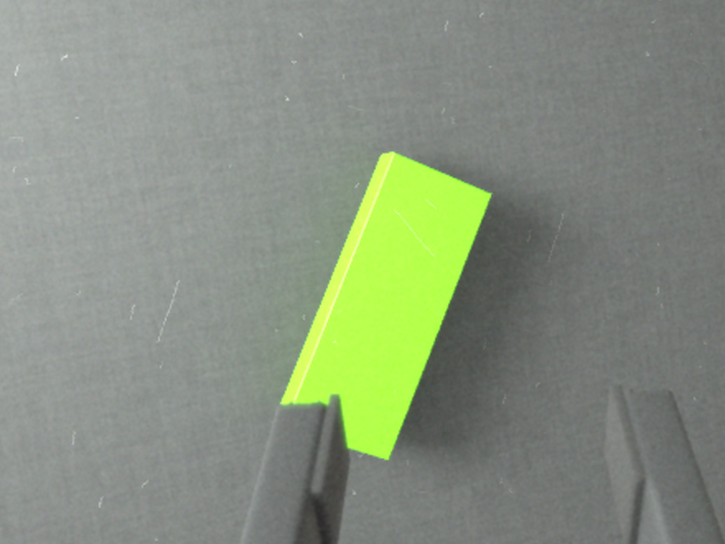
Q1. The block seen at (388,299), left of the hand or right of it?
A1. Left.

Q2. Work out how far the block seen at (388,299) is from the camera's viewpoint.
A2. 32.6 cm.

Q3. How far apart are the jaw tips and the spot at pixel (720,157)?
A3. 33.3 cm.

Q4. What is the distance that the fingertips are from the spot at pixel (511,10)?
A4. 29.4 cm.

